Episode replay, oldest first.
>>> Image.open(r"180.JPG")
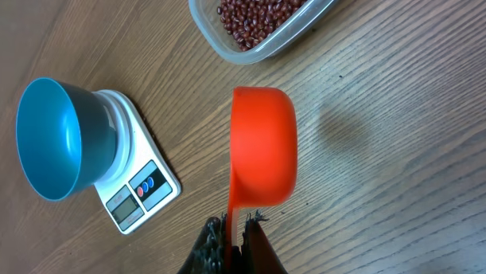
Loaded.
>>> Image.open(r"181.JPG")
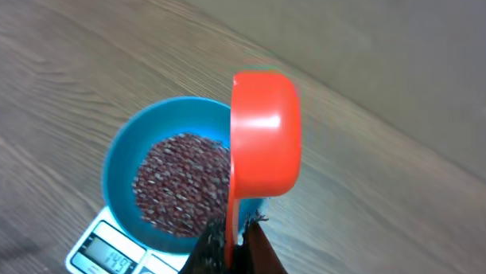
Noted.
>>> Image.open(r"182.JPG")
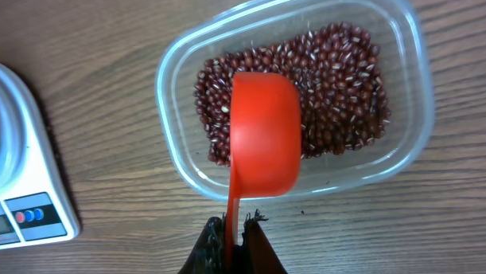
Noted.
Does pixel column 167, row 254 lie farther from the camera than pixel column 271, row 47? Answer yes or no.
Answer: Yes.
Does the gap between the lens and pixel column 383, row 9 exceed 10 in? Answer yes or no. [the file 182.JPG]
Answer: No.
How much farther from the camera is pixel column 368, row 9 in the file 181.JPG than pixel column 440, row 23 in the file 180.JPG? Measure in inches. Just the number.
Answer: 4.5
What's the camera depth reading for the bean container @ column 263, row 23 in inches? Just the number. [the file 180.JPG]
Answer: 10.0
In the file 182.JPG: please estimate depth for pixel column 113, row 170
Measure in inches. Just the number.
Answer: 10.9
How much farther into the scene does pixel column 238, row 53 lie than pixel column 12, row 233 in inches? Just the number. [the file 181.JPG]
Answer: 6.5
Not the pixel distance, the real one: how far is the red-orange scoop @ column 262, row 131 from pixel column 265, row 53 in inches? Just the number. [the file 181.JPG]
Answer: 16.9
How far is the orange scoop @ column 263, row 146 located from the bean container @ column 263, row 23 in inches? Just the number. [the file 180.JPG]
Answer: 7.9
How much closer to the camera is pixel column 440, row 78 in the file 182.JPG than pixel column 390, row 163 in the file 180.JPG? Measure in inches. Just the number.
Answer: 2.1
